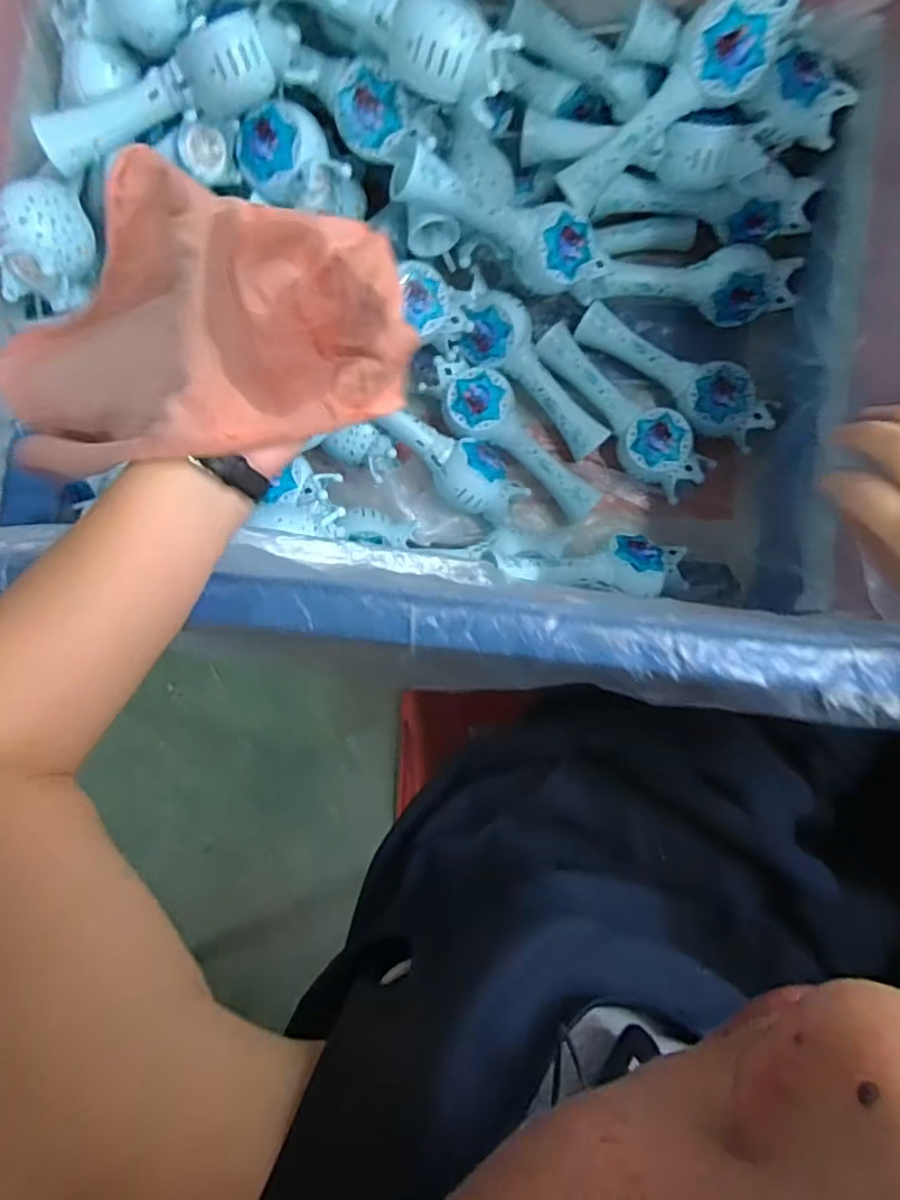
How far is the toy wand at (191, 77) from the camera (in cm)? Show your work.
Endpoints: (48, 162), (294, 28)
True size: about 23.5 cm
Size in pixels = sqrt((294 - 48)^2 + (162 - 28)^2) = 280 px
Focal length: about 650 px
Depth = focal length * true size / size in pixels = 650 * 23.5 / 280 = 54.6 cm
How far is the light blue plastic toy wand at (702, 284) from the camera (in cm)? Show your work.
Endpoints: (571, 293), (792, 293)
True size: about 23.5 cm
Size in pixels = 792 - 571 = 221 px
Depth = focal length * true size / size in pixels = 650 * 23.5 / 221 = 69.1 cm
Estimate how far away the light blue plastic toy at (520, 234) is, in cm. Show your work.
Endpoints: (398, 147), (593, 277)
True size: about 22.4 cm
Size in pixels = sqrt((593 - 398)^2 + (277 - 147)^2) = 234 px
Depth = focal length * true size / size in pixels = 650 * 22.4 / 234 = 62.2 cm
